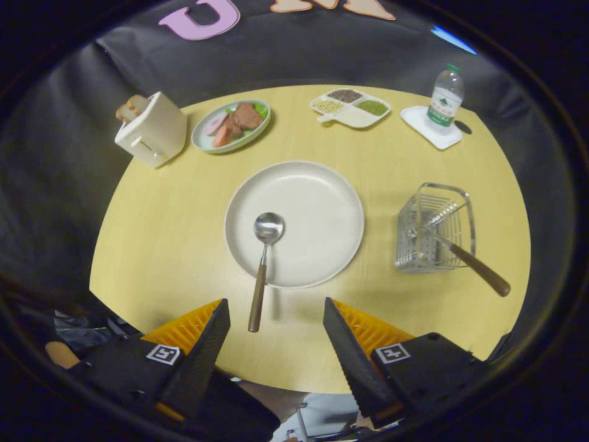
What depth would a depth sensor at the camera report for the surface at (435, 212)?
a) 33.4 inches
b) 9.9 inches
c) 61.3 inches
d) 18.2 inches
b) 9.9 inches
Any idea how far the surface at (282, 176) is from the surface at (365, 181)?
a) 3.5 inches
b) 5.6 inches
b) 5.6 inches
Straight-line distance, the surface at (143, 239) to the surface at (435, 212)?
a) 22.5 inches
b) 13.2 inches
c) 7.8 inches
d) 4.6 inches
a) 22.5 inches
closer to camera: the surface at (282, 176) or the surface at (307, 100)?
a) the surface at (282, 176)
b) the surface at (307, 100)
a) the surface at (282, 176)
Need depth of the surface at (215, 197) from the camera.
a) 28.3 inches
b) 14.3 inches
b) 14.3 inches
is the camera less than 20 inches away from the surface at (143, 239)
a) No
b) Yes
b) Yes
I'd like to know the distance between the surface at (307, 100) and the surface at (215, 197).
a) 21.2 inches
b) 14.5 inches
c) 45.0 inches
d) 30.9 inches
b) 14.5 inches
